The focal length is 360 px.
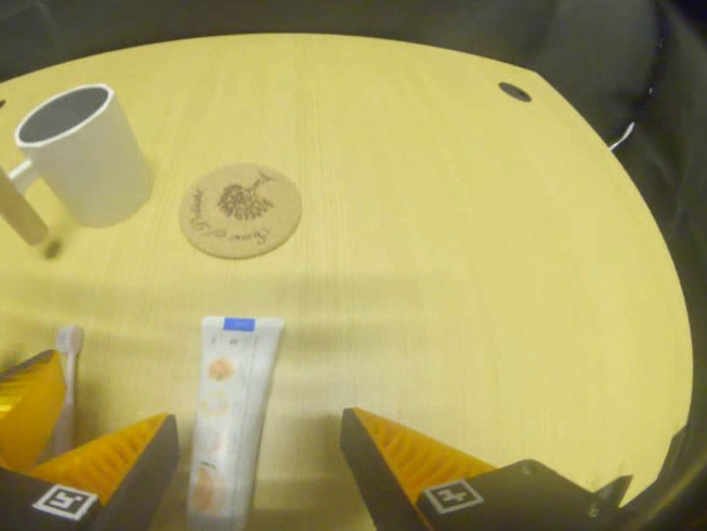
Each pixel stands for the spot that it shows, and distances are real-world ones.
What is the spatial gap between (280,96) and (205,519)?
410 mm

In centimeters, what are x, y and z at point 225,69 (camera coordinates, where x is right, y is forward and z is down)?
(-13.9, 37.3, -28.8)

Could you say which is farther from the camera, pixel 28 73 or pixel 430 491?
pixel 28 73

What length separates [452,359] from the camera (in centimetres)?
20.9

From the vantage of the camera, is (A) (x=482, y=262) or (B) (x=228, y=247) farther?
(A) (x=482, y=262)

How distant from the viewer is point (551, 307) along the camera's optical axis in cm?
24.4

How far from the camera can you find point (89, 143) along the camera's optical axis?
0.156m

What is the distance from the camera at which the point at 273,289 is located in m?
0.213

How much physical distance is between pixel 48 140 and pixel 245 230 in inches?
5.66

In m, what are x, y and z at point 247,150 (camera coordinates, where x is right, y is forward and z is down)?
(-0.084, 0.279, -0.113)

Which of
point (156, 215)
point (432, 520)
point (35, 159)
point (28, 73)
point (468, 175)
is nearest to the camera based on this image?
point (432, 520)

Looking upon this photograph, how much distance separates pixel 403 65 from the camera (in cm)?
42.7

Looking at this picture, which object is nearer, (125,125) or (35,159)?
(35,159)

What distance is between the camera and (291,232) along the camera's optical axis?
235 mm

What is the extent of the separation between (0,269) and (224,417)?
23.2 cm

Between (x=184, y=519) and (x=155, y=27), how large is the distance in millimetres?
748

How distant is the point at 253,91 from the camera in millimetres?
340

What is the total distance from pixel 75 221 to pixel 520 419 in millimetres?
363

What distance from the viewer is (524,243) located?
0.271m

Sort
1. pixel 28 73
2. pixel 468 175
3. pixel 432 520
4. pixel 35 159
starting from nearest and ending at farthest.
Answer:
pixel 432 520
pixel 35 159
pixel 468 175
pixel 28 73

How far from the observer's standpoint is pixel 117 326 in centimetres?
18.0

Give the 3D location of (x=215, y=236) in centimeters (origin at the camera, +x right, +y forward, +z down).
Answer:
(-8.9, 22.1, -2.3)

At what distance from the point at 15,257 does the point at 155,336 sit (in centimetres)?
15.9
